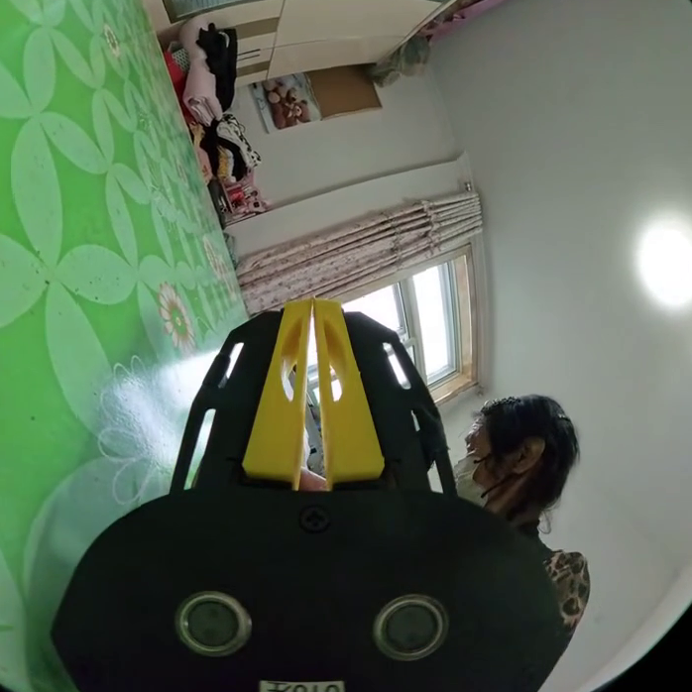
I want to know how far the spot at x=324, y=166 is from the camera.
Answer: approximately 199.8 centimeters
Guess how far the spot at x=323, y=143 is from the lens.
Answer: approximately 191.3 centimeters
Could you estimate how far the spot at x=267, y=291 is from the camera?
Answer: approximately 204.0 centimeters
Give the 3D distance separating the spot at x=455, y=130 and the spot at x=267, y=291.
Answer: approximately 246.9 centimeters
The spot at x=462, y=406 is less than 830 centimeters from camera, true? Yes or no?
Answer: yes
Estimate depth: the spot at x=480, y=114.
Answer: approximately 182.9 centimeters
